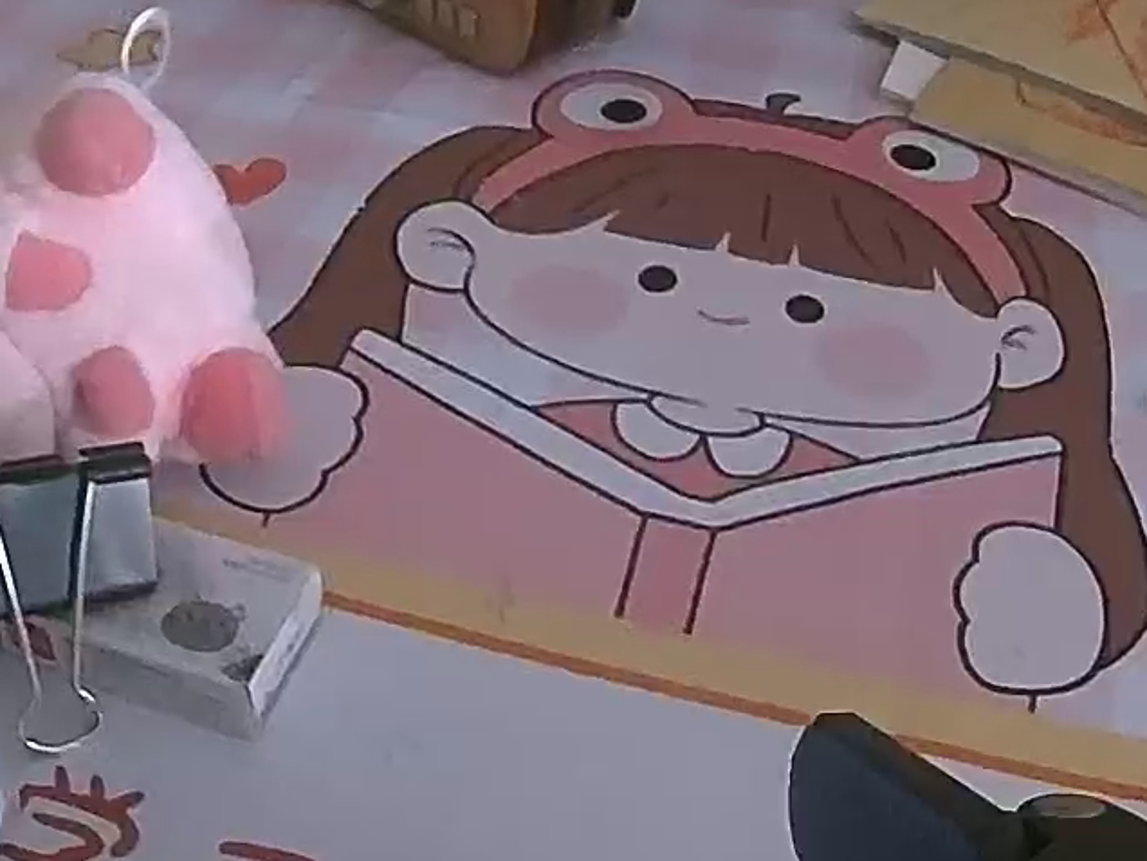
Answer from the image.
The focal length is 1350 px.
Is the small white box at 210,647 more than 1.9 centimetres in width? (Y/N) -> Y
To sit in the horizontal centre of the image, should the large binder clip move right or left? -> Right
